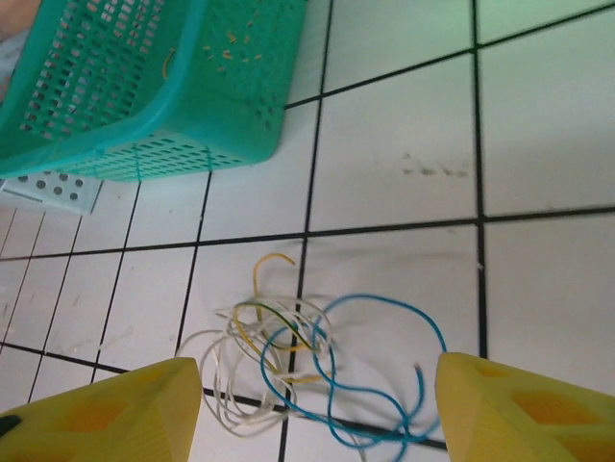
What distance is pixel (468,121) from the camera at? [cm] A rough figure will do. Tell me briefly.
20 centimetres.
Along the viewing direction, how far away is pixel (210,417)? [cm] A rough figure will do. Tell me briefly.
Roughly 23 centimetres from the viewpoint.
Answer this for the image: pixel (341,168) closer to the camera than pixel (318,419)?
no
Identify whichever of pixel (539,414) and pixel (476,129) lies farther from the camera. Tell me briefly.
Pixel (476,129) is further.
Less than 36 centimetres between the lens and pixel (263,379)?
yes
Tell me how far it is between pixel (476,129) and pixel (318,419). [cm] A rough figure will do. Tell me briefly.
~17 centimetres
